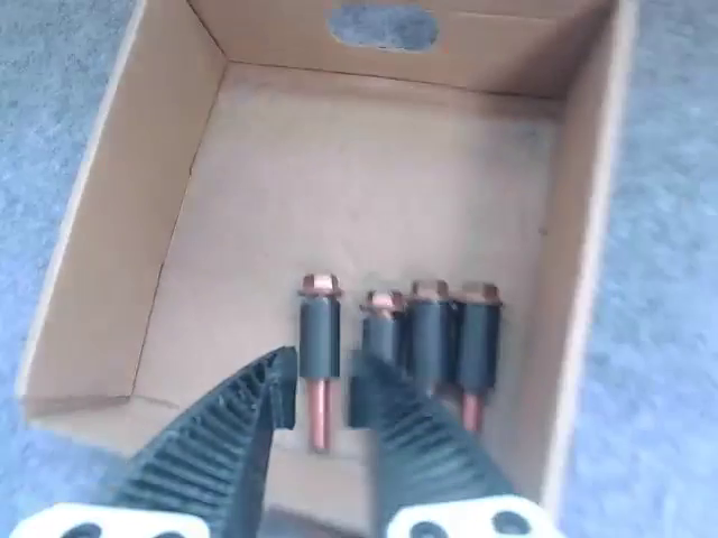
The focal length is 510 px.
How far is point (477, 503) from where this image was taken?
0.08 metres

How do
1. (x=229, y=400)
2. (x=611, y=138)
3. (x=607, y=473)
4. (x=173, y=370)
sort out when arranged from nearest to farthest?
1. (x=229, y=400)
2. (x=611, y=138)
3. (x=607, y=473)
4. (x=173, y=370)

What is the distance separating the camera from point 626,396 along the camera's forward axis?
0.20 metres

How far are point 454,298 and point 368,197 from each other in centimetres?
6.5

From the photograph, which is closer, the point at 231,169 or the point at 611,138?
the point at 611,138

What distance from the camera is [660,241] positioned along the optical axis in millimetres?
215

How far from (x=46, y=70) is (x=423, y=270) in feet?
0.83

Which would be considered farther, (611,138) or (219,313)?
(219,313)

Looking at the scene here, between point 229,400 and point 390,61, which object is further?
point 390,61

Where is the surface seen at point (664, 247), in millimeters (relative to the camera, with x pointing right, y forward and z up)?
(130, 214, 6)

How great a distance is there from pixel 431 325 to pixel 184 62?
16.5cm

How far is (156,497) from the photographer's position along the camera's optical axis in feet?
0.26

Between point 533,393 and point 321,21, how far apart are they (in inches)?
7.05

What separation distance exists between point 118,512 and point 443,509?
0.05 metres

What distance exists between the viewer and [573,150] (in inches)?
8.10

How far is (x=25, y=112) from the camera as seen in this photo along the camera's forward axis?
0.30 meters

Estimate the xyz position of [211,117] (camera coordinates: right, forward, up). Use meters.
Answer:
(-0.074, 0.266, 0.075)

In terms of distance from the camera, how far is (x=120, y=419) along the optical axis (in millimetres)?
210

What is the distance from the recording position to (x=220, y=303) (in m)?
0.24

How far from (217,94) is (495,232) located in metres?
0.16

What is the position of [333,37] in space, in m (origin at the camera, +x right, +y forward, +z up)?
(-0.009, 0.236, 0.103)

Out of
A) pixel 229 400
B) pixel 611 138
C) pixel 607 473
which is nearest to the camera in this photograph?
pixel 229 400

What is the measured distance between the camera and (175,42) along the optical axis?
0.23 m
